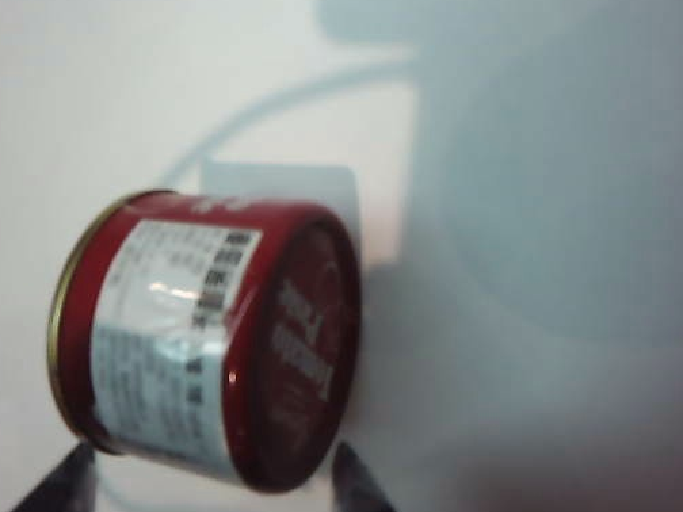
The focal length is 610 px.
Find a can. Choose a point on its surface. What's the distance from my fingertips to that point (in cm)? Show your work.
Where the fingertips would meet: pixel (212, 466), depth: about 9.5 cm
Can: pixel (205, 313), depth: about 9.0 cm
Ahead = object depth - fingertip depth = 9.0 - 9.5 = -0.5 cm
Right of the fingertips: about -0.1 cm
Down from the fingertips: about -2.4 cm
Total distance = sqrt(ahead^2 + right^2 + down^2) = sqrt((-0.5)^2 + (-0.1)^2 + (-2.4)^2) = 2.5 cm
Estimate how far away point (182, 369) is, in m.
0.090
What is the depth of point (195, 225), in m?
0.100
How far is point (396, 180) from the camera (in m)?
0.123
